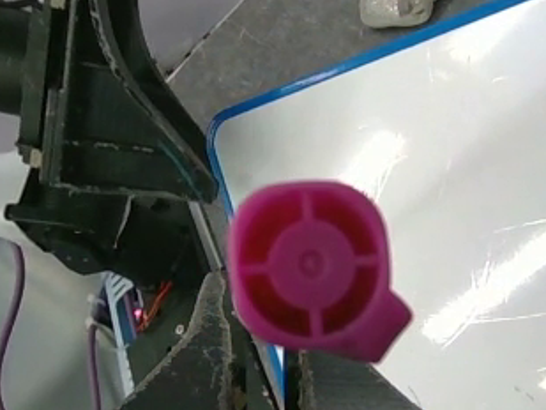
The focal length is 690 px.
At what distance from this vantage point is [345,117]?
0.352m

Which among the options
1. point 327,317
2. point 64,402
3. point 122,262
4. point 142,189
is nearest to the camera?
point 327,317

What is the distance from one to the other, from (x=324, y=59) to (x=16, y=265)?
0.417 metres

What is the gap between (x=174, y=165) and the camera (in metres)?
0.353

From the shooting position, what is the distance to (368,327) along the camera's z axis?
83 mm

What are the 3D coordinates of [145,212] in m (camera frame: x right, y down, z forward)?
(-0.103, 0.006, 0.564)

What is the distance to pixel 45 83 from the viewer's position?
0.333m

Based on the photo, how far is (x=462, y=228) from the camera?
0.329 meters

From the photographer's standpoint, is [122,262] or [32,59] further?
[122,262]

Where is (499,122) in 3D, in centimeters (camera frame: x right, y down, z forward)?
(10.2, -3.7, 30.9)

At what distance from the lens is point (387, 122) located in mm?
339

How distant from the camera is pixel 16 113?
0.361 m

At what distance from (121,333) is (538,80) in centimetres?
44.0

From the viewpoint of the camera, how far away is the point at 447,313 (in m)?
0.342

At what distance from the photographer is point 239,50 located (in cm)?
69.5

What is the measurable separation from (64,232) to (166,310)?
0.118 m

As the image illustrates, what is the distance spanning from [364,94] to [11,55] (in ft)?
0.582

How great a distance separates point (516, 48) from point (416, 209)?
0.089 m

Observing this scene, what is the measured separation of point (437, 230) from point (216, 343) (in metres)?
0.251

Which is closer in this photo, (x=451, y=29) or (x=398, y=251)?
(x=451, y=29)

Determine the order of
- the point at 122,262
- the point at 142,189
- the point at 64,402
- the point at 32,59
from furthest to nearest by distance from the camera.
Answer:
the point at 64,402 > the point at 122,262 > the point at 142,189 > the point at 32,59

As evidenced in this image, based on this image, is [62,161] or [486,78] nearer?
[486,78]

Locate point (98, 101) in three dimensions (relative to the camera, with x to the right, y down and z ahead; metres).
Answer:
(-0.085, -0.050, 0.338)
